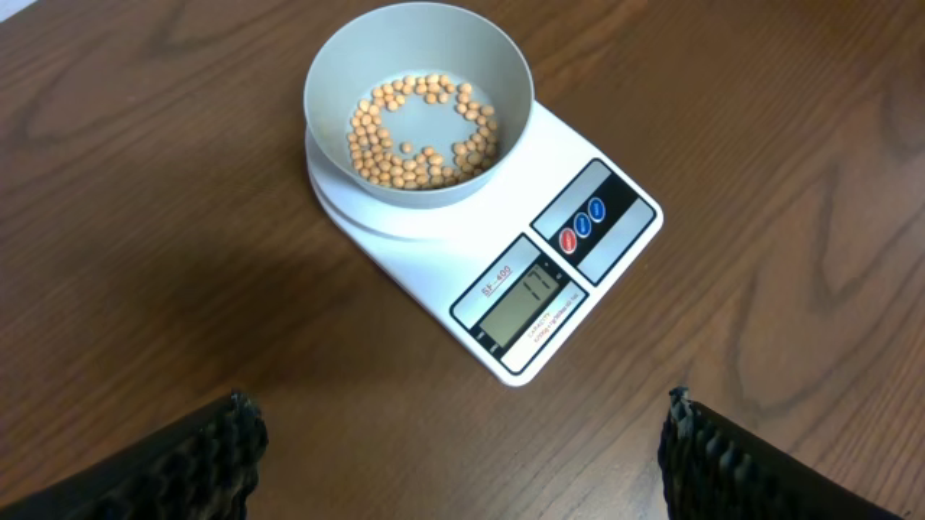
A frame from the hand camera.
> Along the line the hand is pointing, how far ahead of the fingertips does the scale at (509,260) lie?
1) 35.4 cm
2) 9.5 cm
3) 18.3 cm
3) 18.3 cm
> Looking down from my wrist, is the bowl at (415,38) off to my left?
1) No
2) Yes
2) Yes
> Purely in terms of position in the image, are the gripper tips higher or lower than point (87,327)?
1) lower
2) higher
1) lower
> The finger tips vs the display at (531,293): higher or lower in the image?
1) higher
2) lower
2) lower
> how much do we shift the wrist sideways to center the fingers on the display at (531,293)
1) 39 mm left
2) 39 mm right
2) 39 mm right
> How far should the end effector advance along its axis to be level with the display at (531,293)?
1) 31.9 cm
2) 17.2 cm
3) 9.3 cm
2) 17.2 cm
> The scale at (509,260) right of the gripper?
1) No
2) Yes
2) Yes
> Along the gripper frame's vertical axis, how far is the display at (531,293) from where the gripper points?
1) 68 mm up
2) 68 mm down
2) 68 mm down
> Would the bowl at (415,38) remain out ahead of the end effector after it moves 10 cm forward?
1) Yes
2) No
1) Yes
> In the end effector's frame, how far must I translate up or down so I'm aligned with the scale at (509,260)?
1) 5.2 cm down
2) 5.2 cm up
1) 5.2 cm down
